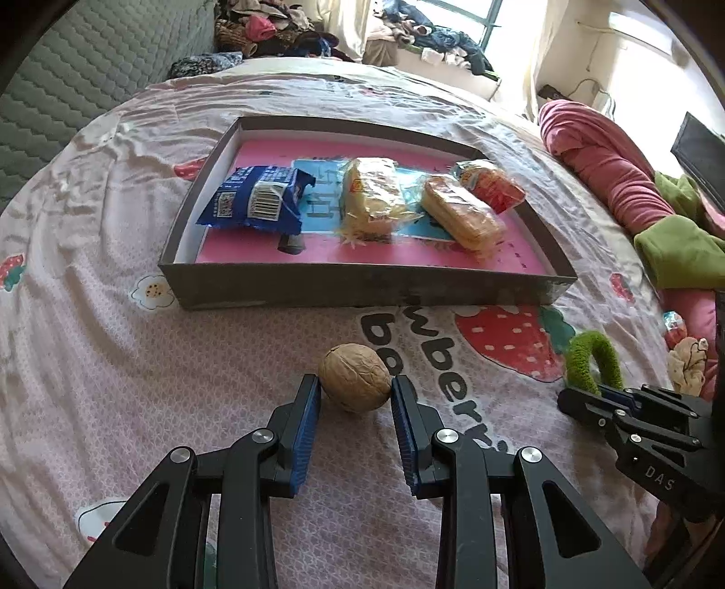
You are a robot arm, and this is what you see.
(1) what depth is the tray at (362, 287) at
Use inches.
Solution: roughly 6.2 in
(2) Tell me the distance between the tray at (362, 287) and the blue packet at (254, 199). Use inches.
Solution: roughly 3.7 in
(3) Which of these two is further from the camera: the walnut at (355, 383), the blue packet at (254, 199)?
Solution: the blue packet
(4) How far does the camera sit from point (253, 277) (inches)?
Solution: roughly 5.3 in
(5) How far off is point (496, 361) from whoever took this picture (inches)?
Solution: roughly 6.4 in
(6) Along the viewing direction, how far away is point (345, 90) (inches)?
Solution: roughly 18.2 in
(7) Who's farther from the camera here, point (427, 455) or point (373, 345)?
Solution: point (373, 345)
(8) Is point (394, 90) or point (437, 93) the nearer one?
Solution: point (394, 90)
